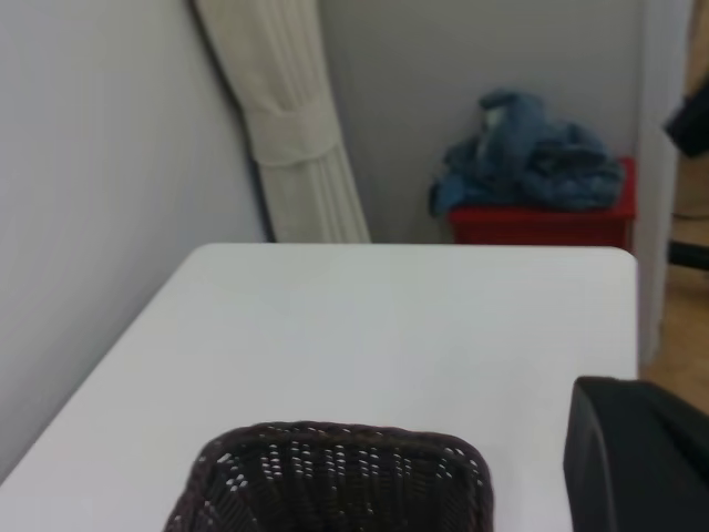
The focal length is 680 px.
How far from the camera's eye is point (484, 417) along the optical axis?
64.5cm

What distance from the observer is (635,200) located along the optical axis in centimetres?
116.5

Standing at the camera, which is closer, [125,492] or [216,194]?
[125,492]

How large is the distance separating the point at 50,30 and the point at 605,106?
84.8 centimetres

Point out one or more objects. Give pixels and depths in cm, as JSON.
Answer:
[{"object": "cream curtain", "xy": [294, 121], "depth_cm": 109.5}, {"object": "red box", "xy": [543, 222], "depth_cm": 119.7}, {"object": "black basket", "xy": [334, 477], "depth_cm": 54.2}]

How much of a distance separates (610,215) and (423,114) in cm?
38.3

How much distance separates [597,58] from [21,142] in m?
0.85

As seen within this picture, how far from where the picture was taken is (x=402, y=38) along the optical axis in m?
1.19

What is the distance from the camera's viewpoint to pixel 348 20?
1.20 m

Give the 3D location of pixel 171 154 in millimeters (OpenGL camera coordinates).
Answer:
(-270, 171, -965)

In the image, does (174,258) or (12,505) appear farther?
(174,258)

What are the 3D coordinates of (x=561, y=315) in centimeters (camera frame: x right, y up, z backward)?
(21.3, -4.3, -73.0)

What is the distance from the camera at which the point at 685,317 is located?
1639mm

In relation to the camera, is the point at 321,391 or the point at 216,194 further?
the point at 216,194

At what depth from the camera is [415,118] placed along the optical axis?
1.28 metres

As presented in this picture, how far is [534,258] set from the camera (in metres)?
0.81

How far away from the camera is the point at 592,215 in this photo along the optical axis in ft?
3.80

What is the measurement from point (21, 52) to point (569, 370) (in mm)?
650
